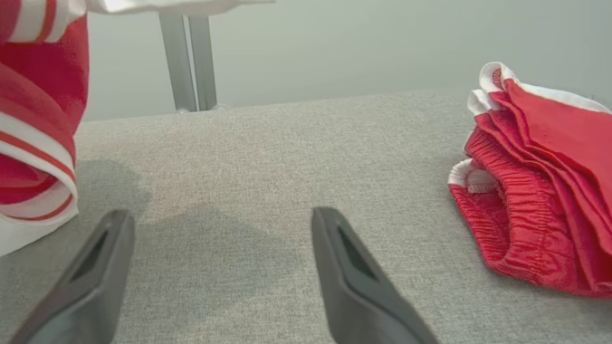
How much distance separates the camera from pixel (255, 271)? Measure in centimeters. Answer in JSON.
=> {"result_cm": 26}
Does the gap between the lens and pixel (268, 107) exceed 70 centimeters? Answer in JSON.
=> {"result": false}
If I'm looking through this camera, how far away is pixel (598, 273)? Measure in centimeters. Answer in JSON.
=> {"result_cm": 24}
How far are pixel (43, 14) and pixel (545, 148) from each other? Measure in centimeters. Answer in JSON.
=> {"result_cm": 26}
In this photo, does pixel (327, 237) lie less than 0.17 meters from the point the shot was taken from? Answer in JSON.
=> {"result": true}
